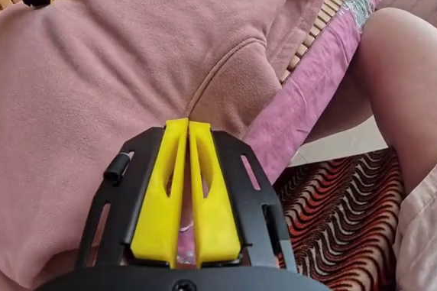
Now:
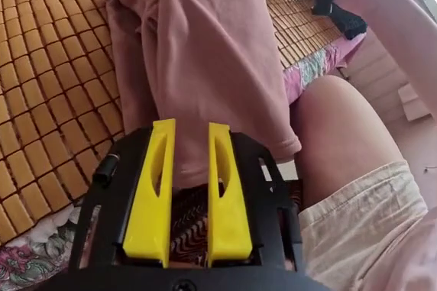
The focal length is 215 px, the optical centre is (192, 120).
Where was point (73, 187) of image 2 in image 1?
hidden
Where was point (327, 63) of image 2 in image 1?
out of view
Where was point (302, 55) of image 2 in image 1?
out of view
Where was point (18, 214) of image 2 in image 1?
hidden
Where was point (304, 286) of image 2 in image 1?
on the gripper
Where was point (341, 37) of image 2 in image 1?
out of view
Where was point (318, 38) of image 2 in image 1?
out of view
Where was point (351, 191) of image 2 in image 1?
out of view
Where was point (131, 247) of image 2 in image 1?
on the gripper
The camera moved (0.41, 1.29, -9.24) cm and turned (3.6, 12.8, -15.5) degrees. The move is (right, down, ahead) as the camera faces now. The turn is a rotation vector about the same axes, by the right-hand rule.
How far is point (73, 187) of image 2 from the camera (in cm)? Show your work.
In image 1: hidden, so can't triangulate
Depth ≈ 23.8 cm
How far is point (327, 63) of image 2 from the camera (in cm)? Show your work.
In image 1: out of view, so can't triangulate
Depth ≈ 61.2 cm
